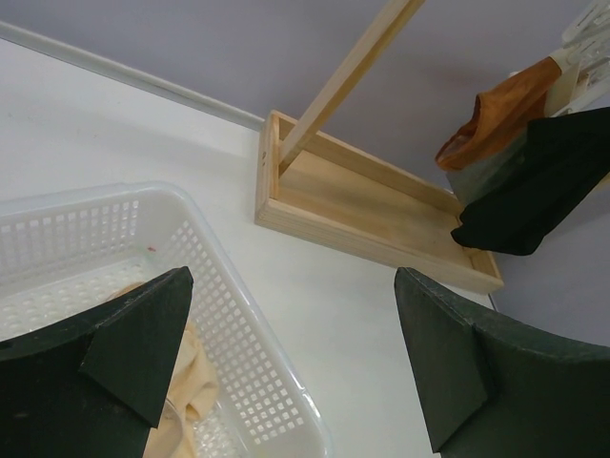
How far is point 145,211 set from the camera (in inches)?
15.96

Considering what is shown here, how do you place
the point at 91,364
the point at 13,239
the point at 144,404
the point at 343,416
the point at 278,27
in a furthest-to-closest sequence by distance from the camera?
the point at 278,27, the point at 343,416, the point at 13,239, the point at 144,404, the point at 91,364

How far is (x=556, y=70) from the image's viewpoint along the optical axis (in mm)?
511

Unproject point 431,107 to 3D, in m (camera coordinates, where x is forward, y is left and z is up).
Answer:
(0.768, -0.256, 0.263)

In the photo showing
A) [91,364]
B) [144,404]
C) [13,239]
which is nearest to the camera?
[91,364]

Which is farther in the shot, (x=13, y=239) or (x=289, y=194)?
(x=289, y=194)

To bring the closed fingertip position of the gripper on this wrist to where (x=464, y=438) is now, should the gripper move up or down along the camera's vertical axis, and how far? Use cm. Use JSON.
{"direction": "down", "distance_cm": 3.3}

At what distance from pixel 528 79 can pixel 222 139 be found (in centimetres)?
48.0

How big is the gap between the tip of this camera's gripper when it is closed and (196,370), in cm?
29.1

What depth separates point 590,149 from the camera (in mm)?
456

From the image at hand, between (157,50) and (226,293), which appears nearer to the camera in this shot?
(226,293)

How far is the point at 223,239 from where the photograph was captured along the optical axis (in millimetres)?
537

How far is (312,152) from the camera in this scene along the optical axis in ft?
2.45

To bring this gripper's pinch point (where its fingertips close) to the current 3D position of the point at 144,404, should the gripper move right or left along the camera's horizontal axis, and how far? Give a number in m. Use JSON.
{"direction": "left", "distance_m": 0.042}

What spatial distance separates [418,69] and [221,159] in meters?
0.40

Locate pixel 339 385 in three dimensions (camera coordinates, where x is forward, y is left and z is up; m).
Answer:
(0.513, -0.044, -0.208)

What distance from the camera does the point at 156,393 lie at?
11.7 centimetres

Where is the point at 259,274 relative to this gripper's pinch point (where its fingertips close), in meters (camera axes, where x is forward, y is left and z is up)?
(0.389, 0.063, -0.041)

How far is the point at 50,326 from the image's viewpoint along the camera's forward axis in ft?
0.29

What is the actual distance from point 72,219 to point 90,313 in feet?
1.01

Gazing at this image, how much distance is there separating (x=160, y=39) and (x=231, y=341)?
48.5 centimetres

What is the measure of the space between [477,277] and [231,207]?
0.53 meters

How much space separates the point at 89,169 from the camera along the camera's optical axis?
48.0 centimetres

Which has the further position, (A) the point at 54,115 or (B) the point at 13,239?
(A) the point at 54,115

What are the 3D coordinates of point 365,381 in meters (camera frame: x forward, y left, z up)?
(0.540, -0.084, -0.213)

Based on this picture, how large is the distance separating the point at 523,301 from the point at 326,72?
2.188 feet

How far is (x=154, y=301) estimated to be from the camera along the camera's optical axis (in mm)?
116
